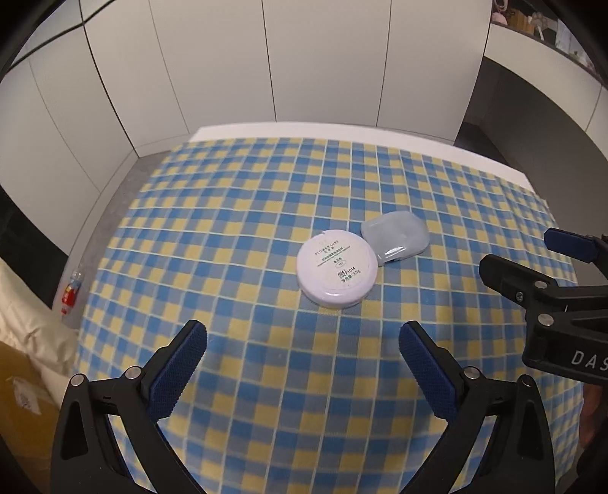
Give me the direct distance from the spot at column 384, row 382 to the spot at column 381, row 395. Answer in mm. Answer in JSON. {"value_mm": 9}
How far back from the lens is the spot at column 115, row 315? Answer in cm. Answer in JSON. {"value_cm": 15.3}
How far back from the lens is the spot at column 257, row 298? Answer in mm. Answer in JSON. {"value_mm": 160}
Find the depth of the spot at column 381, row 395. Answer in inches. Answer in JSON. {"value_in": 4.9}
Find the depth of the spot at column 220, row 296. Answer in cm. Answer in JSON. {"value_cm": 16.1}
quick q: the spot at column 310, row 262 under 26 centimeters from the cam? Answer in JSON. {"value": true}
